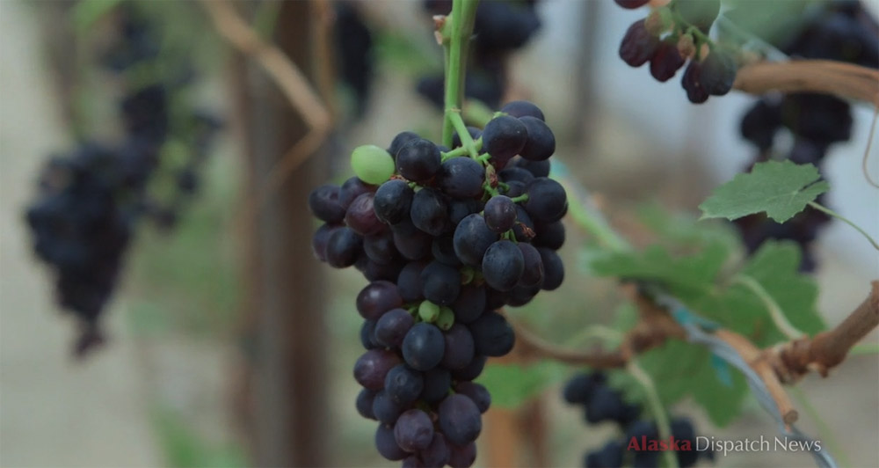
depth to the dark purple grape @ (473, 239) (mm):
431
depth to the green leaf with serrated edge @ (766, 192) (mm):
484
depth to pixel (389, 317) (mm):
470
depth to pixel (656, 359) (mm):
688
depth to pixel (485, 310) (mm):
483
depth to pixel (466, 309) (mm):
472
